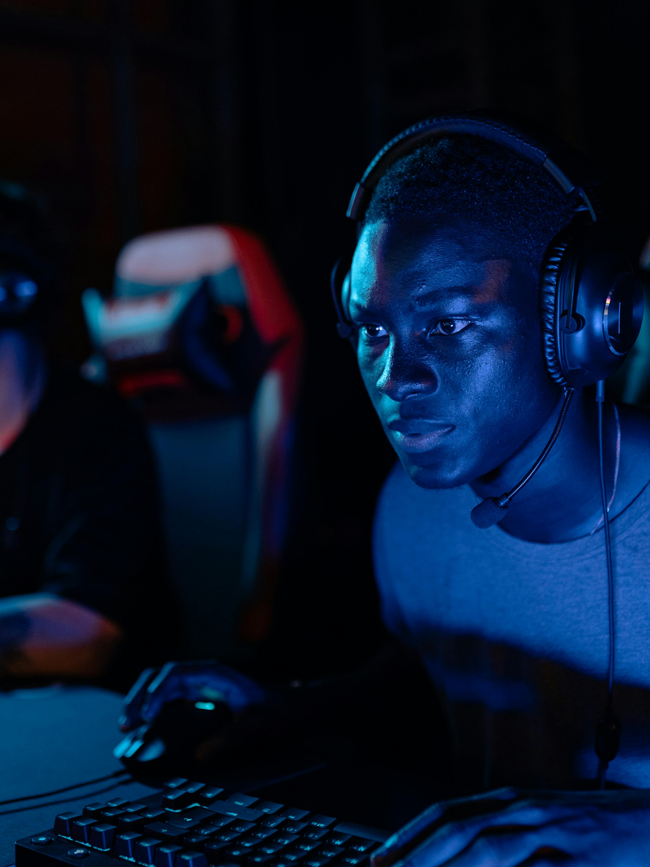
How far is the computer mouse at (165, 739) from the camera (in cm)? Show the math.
Edge pixels: (131, 769), (213, 702)
Physical span: about 8.9 cm
Apparent span = sqrt((213 - 131)^2 + (769 - 702)^2) = 106 px
Focal length: about 980 px
Depth = focal length * physical span / apparent span = 980 * 8.9 / 106 = 82.3 cm
